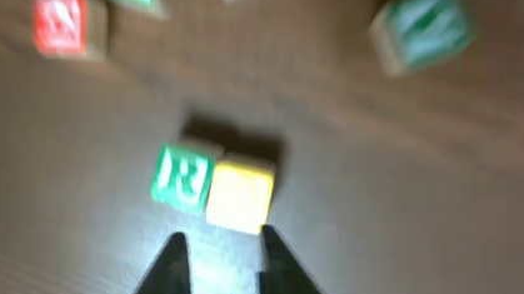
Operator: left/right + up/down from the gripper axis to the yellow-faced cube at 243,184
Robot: Shift 15 millimeters right and 45 millimeters down.
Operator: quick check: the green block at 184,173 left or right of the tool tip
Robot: left
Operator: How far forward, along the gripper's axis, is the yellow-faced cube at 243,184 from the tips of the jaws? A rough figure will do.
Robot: About 99 millimeters.
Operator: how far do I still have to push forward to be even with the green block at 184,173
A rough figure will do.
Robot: Something like 107 millimeters.
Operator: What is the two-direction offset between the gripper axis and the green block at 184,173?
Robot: The gripper should go 15 millimeters left and 43 millimeters down.
